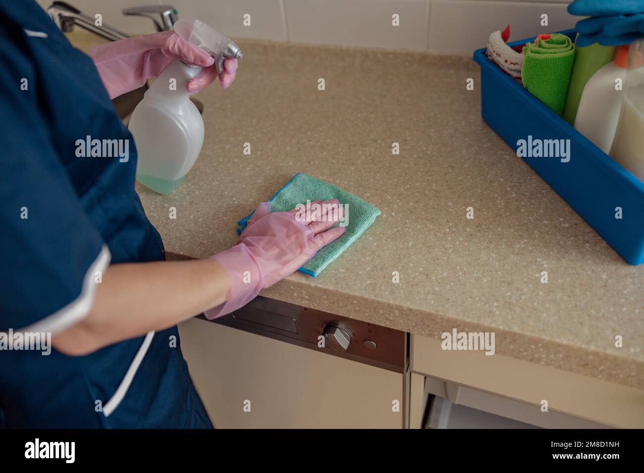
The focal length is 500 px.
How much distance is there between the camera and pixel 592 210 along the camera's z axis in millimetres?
706

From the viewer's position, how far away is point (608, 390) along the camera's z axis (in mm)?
648

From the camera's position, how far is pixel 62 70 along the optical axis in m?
0.52

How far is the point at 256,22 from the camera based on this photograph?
3.97 feet

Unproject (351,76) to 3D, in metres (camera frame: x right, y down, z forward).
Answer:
(0.07, -0.37, 1.16)

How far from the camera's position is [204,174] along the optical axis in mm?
916

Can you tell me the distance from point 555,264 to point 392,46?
0.67 metres

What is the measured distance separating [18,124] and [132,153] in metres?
0.16

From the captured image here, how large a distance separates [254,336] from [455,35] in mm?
743

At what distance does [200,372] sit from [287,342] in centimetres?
27

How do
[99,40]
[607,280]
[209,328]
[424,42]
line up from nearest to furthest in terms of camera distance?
[607,280]
[209,328]
[424,42]
[99,40]

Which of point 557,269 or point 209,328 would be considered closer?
point 557,269

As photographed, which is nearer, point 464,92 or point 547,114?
point 547,114

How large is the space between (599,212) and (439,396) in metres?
0.50

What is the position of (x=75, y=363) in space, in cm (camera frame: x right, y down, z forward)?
(-31, 16, 62)

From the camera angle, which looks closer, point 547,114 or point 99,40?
point 547,114

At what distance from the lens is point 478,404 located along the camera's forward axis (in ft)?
2.71

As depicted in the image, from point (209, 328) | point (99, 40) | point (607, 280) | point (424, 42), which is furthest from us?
point (99, 40)

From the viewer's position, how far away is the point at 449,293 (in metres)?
0.65

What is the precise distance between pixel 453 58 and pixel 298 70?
1.17 feet

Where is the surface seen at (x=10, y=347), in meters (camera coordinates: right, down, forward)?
(-0.37, 0.13, 0.59)

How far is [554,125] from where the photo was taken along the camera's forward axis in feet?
2.39

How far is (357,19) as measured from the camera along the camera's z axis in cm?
111
